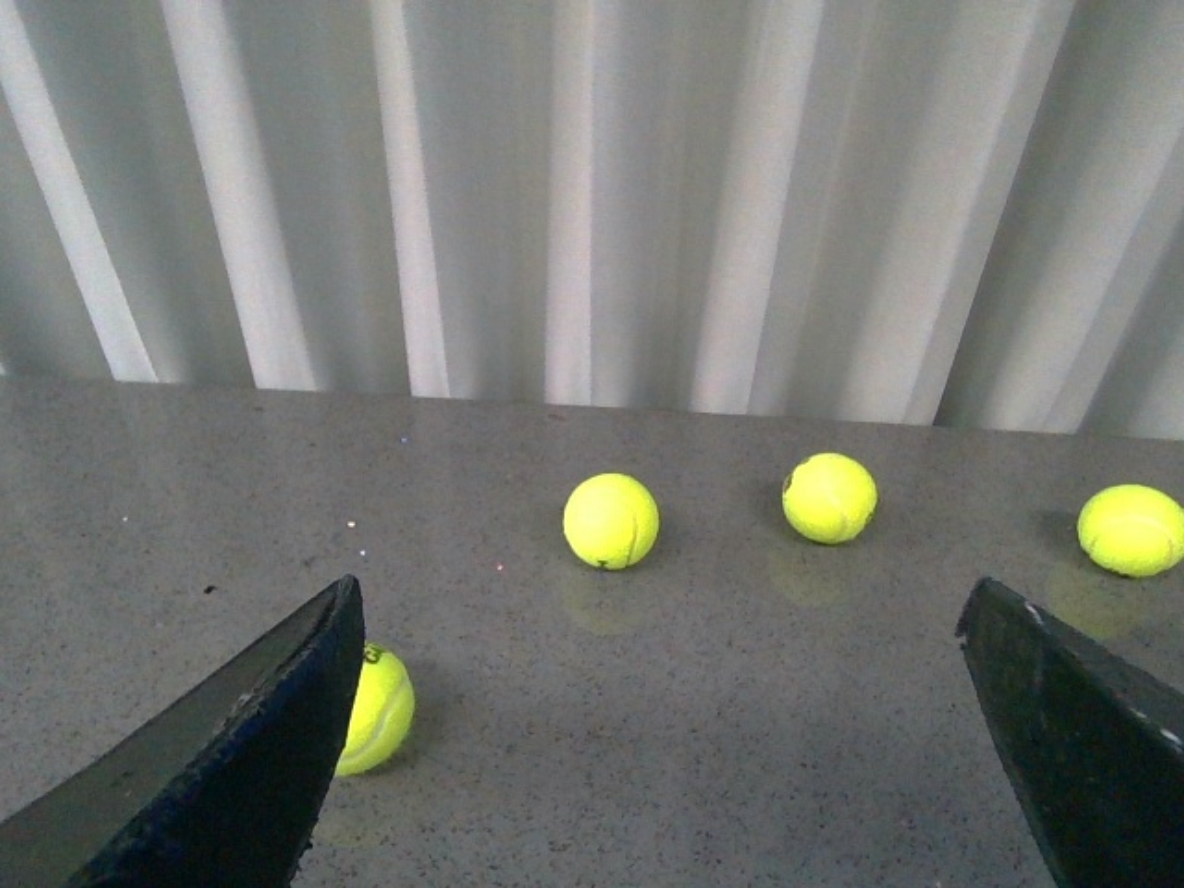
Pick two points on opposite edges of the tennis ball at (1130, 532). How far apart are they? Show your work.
Physical span ≈ 6.7 cm
Edges: (1130, 485), (1130, 576)
Span in pixels = 576 − 485 = 91 px
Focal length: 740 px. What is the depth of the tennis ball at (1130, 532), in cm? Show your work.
Depth = focal length × physical span ÷ span in pixels = 740 × 6.7 ÷ 91 = 54.5 cm
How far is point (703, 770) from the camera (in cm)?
39.6
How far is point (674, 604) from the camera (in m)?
0.506
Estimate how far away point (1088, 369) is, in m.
0.701
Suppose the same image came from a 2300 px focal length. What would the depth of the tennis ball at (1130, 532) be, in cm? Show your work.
Depth = focal length × physical span ÷ span in pixels = 2300 × 6.7 ÷ 91 = 169.3 cm
